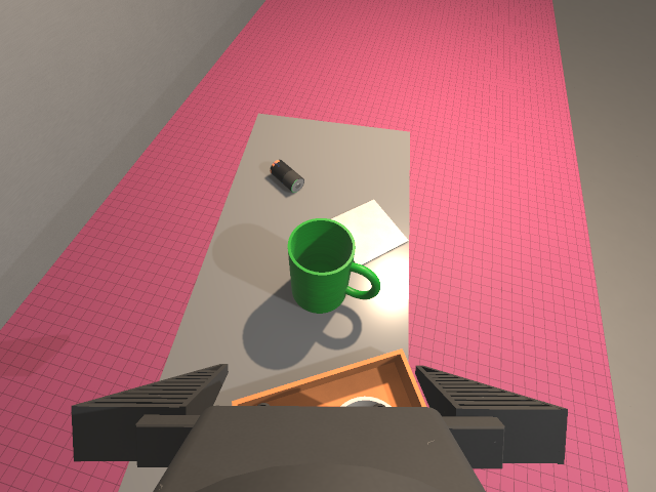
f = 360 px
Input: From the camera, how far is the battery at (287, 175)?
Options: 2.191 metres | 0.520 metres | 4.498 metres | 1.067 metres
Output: 0.520 metres
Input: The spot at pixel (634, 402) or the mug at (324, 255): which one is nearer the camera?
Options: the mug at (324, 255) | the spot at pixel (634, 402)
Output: the mug at (324, 255)
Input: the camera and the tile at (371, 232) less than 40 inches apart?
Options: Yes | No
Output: Yes
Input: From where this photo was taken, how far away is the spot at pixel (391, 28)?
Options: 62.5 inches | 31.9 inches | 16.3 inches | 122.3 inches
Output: 31.9 inches
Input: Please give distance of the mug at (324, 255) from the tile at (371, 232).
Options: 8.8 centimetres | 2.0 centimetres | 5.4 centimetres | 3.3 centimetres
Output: 8.8 centimetres
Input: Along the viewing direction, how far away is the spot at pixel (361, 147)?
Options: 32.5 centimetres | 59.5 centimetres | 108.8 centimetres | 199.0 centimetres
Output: 59.5 centimetres
